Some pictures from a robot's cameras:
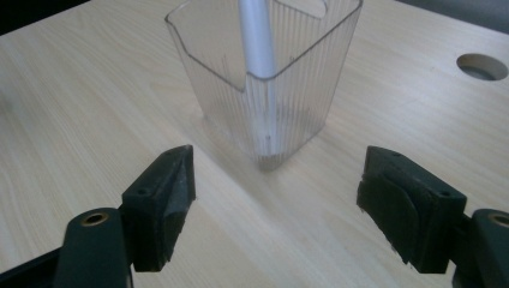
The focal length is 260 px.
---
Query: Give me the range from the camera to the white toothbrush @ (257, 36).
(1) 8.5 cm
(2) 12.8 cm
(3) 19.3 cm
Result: (3)
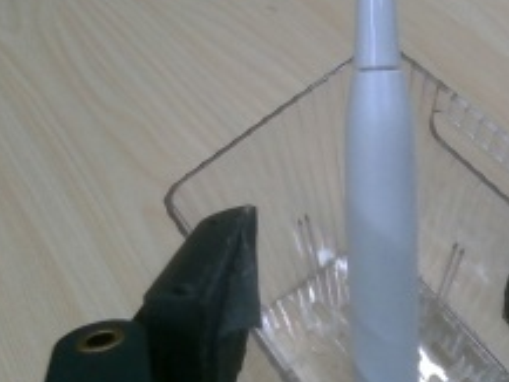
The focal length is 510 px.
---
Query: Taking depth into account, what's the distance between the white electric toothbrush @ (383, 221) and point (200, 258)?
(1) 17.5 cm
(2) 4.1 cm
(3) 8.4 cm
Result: (3)
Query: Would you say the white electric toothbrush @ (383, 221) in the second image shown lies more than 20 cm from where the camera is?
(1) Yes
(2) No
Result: (2)
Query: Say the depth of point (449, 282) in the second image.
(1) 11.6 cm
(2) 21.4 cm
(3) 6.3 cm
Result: (2)
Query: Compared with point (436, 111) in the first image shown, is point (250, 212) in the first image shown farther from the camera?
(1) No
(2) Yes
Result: (1)
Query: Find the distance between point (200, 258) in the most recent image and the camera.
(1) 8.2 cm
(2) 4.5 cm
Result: (1)
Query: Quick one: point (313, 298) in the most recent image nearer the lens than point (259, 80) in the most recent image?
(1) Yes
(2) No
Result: (1)
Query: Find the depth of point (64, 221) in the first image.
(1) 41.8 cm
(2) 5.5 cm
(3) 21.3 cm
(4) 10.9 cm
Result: (3)
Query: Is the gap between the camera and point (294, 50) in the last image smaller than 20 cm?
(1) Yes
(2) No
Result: (2)
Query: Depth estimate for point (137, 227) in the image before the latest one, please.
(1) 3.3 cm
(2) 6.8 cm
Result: (2)
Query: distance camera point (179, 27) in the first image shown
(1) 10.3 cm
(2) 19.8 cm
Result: (2)
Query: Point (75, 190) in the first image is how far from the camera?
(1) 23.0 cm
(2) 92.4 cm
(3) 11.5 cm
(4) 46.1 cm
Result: (1)
